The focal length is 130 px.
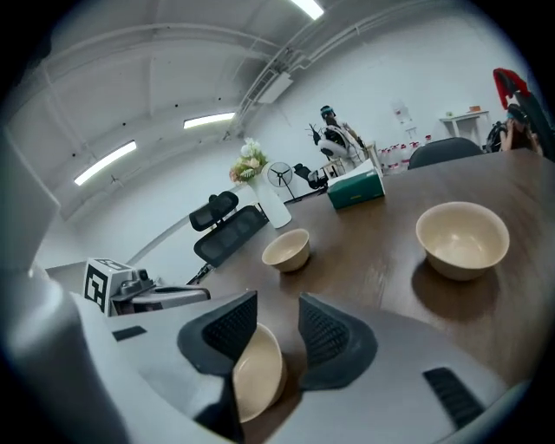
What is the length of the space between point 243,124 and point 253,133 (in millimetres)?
454

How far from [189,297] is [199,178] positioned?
3830mm

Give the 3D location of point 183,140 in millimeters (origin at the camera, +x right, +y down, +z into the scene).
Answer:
(-2374, -2205, 2546)

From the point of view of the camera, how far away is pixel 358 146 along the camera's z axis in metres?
1.447

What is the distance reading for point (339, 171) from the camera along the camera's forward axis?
2811 millimetres

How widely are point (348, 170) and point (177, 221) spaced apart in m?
3.698

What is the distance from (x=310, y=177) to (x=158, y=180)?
373.8 centimetres

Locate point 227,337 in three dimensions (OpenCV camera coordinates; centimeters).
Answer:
(-2.9, 6.5, 6.1)

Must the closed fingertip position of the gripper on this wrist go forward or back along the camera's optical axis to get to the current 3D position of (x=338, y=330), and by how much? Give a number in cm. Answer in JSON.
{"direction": "back", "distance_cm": 5.0}

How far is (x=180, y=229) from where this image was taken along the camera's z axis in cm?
278.6

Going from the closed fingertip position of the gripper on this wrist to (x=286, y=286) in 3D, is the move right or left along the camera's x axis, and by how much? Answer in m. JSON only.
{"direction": "right", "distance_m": 0.025}

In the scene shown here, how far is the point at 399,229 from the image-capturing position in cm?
18.7

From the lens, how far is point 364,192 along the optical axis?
322 millimetres

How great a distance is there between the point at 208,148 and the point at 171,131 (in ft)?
4.161

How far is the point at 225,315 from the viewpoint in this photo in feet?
0.203

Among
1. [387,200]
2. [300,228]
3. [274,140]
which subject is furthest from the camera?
[274,140]

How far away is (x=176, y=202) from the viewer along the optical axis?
274.3cm

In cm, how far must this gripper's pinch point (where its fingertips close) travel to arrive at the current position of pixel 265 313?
14.0

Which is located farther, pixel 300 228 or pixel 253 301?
pixel 300 228

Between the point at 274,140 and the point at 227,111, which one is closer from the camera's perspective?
the point at 227,111

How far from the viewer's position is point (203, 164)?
124.71 inches

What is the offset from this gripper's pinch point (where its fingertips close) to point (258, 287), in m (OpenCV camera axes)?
(-0.035, 0.084, 0.178)

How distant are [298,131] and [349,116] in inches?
50.57

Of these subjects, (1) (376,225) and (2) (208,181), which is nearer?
(1) (376,225)

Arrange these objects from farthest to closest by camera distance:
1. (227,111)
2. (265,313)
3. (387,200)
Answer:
(227,111) > (387,200) > (265,313)

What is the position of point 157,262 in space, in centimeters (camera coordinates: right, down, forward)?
(-279.2, 80.4, 237.9)

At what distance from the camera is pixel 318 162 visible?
3.054m
